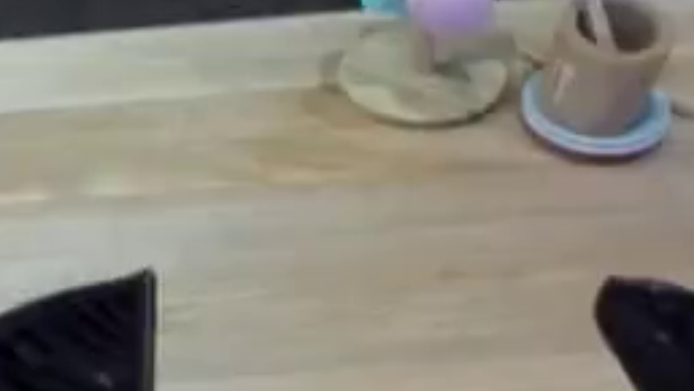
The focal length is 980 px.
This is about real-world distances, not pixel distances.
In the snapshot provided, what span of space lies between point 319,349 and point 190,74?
0.803ft

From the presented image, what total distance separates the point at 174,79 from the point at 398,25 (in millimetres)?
154

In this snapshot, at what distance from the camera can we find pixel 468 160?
0.588 meters

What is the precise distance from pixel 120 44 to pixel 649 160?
1.118 feet

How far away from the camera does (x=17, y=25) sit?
2.316 meters

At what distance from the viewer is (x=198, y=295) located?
499 mm

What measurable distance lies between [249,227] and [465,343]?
131 millimetres

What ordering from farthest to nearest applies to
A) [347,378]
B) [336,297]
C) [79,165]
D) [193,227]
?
[79,165] → [193,227] → [336,297] → [347,378]

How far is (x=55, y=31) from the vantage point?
2.297 meters

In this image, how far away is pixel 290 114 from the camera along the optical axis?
2.020 ft

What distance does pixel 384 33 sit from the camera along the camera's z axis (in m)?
0.667

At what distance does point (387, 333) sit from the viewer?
0.488 metres

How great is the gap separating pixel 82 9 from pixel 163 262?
6.566ft

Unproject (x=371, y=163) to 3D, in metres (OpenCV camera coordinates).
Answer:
(0.013, -0.019, 0.583)

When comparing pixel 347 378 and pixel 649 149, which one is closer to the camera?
pixel 347 378

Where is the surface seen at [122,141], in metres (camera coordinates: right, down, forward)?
(-0.136, -0.033, 0.590)

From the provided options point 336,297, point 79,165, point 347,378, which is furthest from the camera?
point 79,165

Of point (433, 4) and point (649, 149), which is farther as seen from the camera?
point (649, 149)

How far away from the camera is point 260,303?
49.8cm

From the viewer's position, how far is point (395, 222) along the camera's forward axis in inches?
21.52

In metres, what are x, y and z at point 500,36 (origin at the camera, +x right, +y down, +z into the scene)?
(0.097, -0.104, 0.679)

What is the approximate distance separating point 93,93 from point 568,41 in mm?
287

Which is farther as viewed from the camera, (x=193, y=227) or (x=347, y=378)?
(x=193, y=227)
